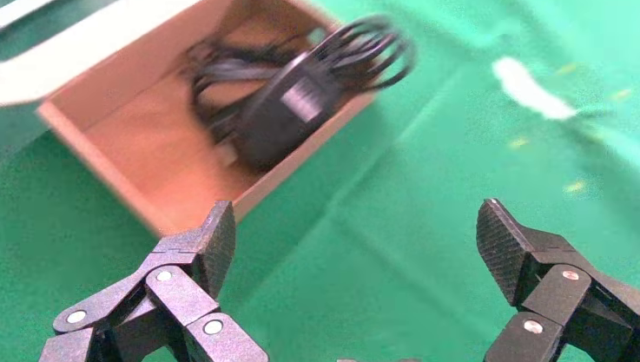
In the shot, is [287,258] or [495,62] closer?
[287,258]

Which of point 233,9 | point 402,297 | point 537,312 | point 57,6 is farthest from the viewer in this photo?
point 57,6

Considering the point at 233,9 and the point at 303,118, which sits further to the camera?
the point at 233,9

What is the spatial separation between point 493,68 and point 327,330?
33.1 cm

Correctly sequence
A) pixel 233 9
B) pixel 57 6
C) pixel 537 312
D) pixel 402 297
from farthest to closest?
1. pixel 57 6
2. pixel 233 9
3. pixel 402 297
4. pixel 537 312

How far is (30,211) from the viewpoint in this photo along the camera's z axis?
32.9cm

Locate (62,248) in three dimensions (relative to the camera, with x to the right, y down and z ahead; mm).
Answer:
(-214, 56, 318)

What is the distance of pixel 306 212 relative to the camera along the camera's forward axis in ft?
1.11

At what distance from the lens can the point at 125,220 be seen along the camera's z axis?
32.9 centimetres

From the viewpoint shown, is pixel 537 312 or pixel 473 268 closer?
pixel 537 312

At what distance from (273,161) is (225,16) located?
0.585ft

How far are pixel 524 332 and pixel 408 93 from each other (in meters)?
0.34

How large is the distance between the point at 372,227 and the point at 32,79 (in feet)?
1.17

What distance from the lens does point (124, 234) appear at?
1.063 feet

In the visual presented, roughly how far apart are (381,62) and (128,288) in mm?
306

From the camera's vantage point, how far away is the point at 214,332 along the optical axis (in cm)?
8.4

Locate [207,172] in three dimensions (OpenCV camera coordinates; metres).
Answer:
(-0.102, -0.008, 0.347)

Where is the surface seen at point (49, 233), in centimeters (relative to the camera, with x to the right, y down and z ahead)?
(-22.7, 4.5, 32.2)

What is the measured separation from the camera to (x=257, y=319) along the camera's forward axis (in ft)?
0.98

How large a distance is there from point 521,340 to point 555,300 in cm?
2.1

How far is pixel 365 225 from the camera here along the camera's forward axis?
1.100 feet

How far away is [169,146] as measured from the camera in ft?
1.17

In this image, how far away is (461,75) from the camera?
0.41 metres
